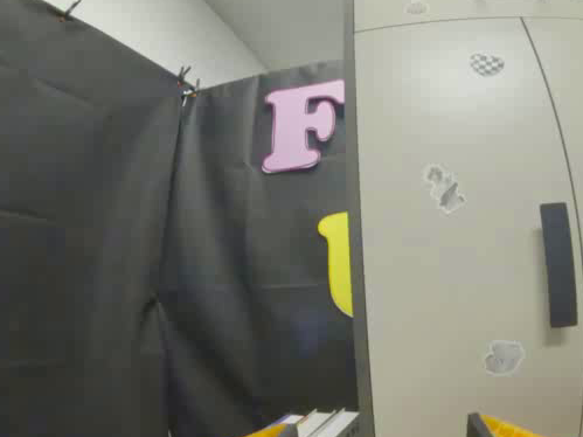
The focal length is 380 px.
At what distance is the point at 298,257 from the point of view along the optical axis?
1027 mm

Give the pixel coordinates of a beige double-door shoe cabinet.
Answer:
(525, 227)

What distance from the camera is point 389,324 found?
396mm

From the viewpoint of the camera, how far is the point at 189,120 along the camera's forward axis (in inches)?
49.82

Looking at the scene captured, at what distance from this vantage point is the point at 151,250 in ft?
3.579

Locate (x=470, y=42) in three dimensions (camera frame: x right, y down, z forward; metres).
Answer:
(0.229, -0.286, 0.423)

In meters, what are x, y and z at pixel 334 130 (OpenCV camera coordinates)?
(0.120, -0.299, 1.079)

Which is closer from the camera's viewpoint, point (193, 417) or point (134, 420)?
point (134, 420)

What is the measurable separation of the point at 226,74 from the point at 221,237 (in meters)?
1.626

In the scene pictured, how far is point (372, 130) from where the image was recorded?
45.4cm

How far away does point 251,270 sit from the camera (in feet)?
3.480

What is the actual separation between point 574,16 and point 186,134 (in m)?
1.175

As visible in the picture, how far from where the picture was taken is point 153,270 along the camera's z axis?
109.1cm

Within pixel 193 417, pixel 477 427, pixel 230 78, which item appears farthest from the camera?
pixel 230 78

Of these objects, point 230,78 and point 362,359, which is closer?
point 362,359

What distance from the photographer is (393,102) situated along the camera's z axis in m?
0.450

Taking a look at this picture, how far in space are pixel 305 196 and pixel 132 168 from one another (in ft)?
1.815

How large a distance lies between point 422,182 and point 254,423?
97.4cm
